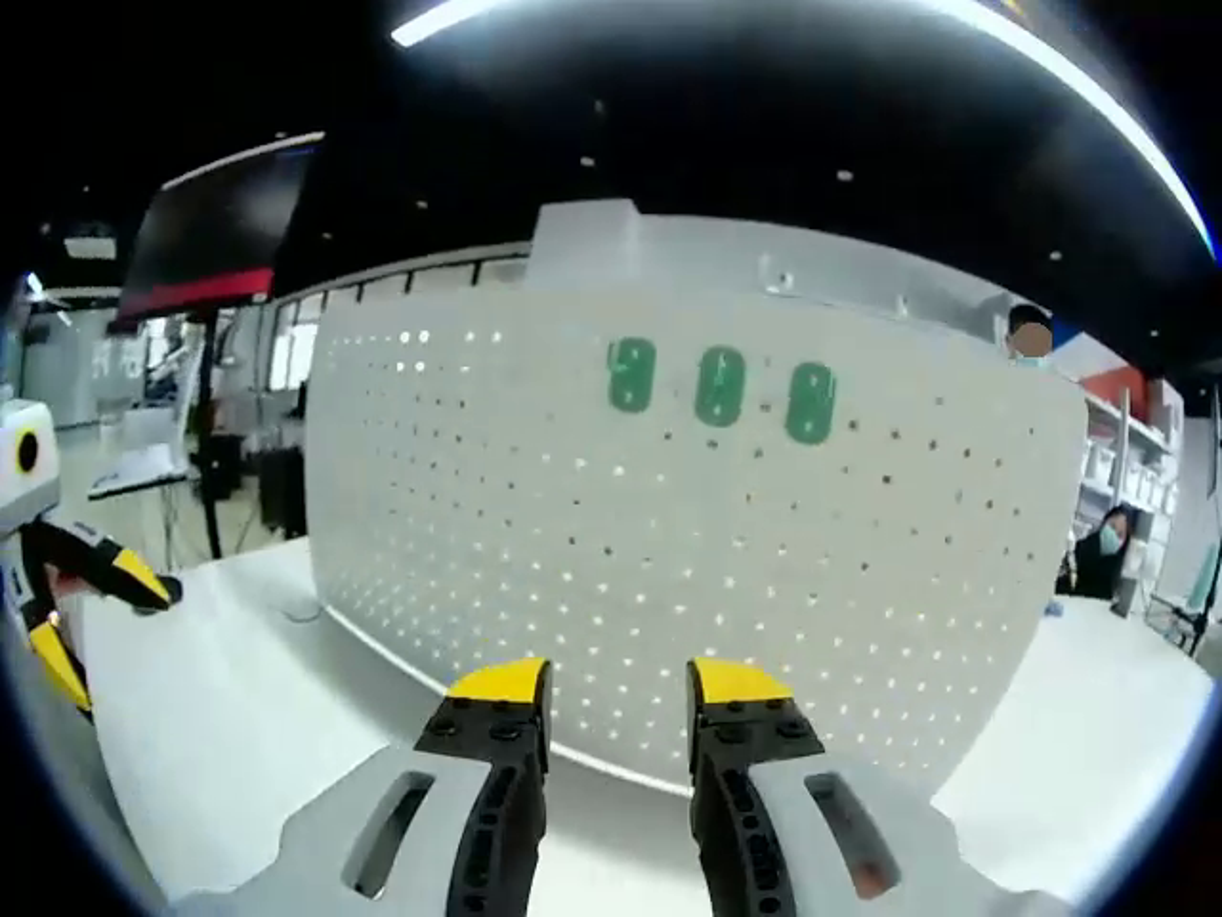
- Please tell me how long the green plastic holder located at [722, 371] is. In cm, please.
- close to 4.5 cm
